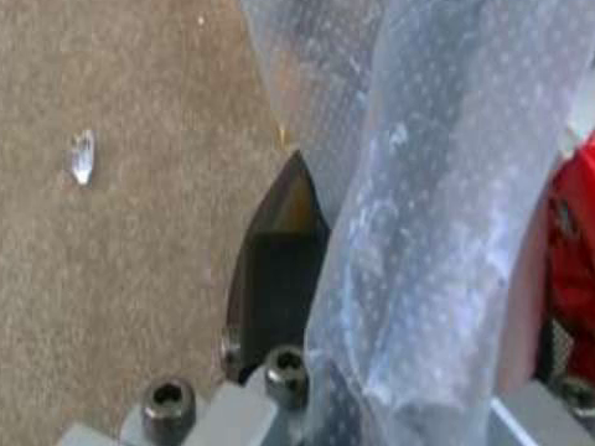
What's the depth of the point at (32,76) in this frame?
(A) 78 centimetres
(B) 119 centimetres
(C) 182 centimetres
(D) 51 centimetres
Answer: D
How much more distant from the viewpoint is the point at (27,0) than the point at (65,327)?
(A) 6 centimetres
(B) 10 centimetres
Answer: B
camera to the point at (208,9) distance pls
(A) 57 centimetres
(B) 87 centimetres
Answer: A
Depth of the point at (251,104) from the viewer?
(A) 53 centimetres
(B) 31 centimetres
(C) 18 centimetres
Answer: A
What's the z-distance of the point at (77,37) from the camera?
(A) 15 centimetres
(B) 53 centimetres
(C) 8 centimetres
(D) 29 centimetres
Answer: B
